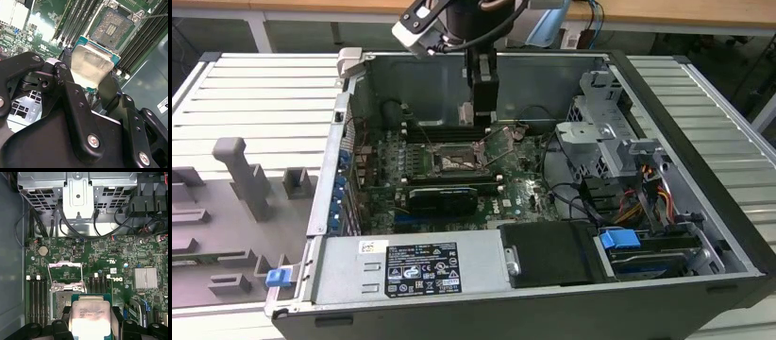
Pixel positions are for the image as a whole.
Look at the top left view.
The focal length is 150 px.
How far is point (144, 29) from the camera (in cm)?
25.5
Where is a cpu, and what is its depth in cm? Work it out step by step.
Location: (91, 64)
Endpoints: (71, 55), (106, 74)
Size in pixels = √((106 − 71)² + (74 − 55)²) = 40 px
Actual size ≈ 4.1 cm
Depth = focal length × actual size / size in pixels = 150 × 4.1 / 40 = 15.4 cm
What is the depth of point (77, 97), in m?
0.08
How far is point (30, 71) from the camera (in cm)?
9.4
